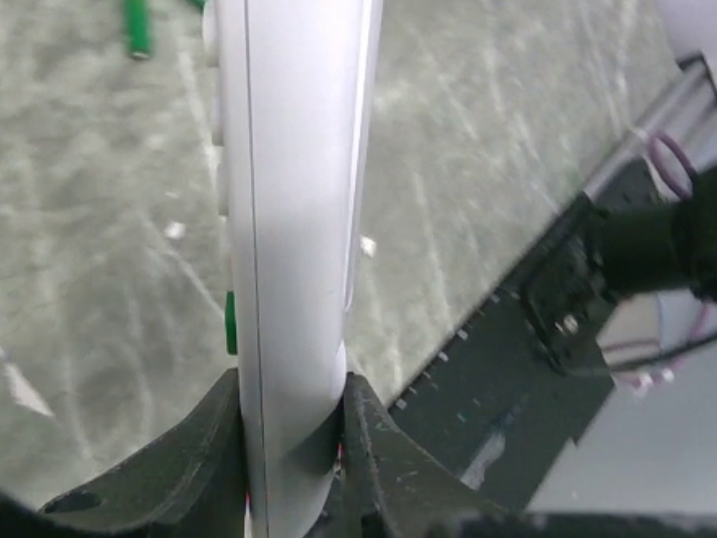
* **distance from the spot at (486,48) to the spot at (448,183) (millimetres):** 105
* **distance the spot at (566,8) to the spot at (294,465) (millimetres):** 472
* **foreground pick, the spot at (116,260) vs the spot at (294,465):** spot at (294,465)
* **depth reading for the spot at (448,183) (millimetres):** 384
